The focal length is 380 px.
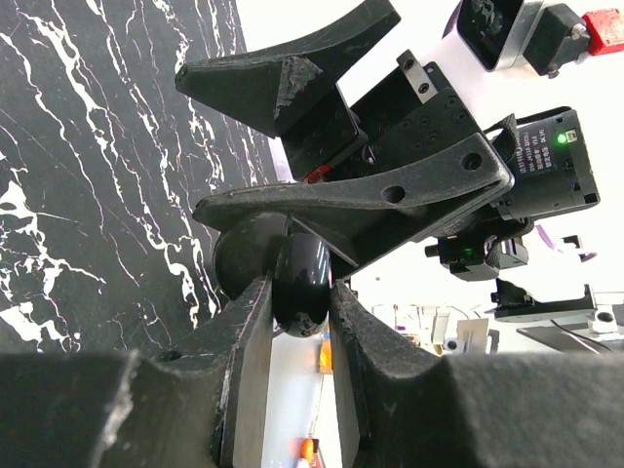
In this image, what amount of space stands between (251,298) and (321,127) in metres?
0.146

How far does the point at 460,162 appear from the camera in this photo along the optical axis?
0.153 m

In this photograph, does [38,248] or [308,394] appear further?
[308,394]

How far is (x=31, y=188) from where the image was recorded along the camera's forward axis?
22.9 centimetres

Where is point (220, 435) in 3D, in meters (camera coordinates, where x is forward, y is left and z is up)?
(0.065, 0.014, -0.034)

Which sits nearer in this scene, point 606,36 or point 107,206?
point 606,36

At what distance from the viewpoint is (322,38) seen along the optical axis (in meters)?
0.205

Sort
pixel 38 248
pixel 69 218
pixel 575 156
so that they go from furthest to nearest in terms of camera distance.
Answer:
pixel 69 218 → pixel 38 248 → pixel 575 156

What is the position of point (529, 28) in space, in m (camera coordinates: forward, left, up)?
(0.165, -0.098, 0.091)

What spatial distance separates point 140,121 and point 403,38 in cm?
45.4

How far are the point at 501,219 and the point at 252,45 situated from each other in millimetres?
521

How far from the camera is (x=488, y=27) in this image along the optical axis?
7.00 inches

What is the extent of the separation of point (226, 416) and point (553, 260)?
405 mm

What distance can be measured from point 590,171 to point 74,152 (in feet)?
1.057

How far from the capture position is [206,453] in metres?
0.057

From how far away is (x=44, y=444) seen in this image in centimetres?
3.0

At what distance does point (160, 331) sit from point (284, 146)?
212 mm

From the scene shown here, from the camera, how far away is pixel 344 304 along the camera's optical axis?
0.379ft

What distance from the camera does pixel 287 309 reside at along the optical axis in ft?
0.432

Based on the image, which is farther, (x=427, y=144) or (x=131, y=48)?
(x=131, y=48)

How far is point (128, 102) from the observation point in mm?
321

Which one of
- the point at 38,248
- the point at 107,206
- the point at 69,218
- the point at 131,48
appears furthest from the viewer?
the point at 131,48

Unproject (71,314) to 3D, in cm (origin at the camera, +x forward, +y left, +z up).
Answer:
(25.2, 15.5, -5.2)
